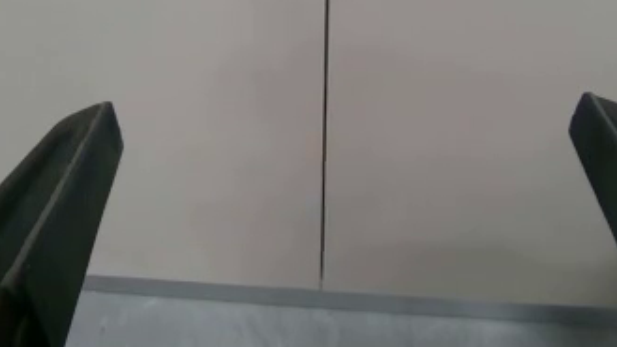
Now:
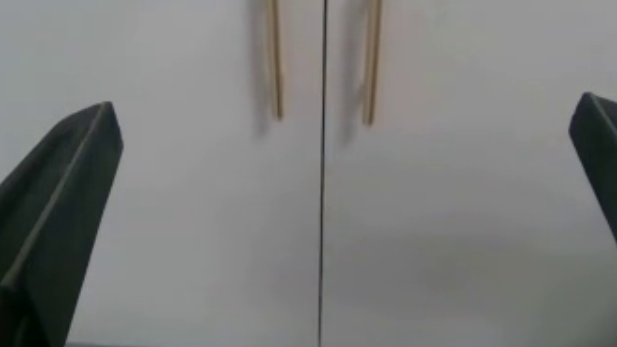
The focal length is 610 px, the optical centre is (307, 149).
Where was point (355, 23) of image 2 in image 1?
out of view
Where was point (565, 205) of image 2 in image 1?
[615, 73]
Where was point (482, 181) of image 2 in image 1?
[518, 40]
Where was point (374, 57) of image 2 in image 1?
out of view
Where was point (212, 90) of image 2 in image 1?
out of view
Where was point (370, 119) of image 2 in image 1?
out of view
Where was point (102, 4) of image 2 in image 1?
out of view
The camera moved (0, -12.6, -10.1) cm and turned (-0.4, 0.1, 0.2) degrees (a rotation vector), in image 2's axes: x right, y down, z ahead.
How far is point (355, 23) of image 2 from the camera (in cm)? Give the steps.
Match in image 1: out of view, so can't triangulate
Estimated depth: about 49.6 cm
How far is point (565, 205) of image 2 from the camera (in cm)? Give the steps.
Match in image 1: (615, 73)
Lens distortion: small
Corrected for the turn = (615, 73) rotated by (0.4, -0.1, -0.2) degrees = (614, 68)
Parallax in y = 68 - 205 = -137 px
Pixels from centre = 68 - 149 = -81 px
Depth = (focal length * move down - pixels from centre * move ahead) / parallax = (610 * (-12.6) - (-81) * (-10.1)) / (-137) = (-7686 - 818.1) / (-137) = -8504.1 / (-137) = 62.1 cm
